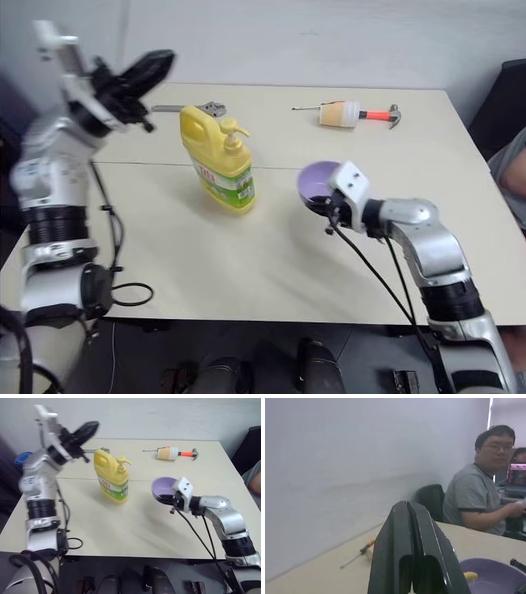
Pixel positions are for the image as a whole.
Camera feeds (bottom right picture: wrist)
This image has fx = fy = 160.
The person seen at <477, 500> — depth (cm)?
85.7 cm.
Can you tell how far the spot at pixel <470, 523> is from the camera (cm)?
85.4 cm.
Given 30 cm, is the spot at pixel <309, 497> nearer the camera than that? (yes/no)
No.
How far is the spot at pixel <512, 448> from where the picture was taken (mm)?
874 mm.
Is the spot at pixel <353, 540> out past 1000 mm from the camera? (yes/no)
No.
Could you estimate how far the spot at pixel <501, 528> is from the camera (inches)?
34.6 in.
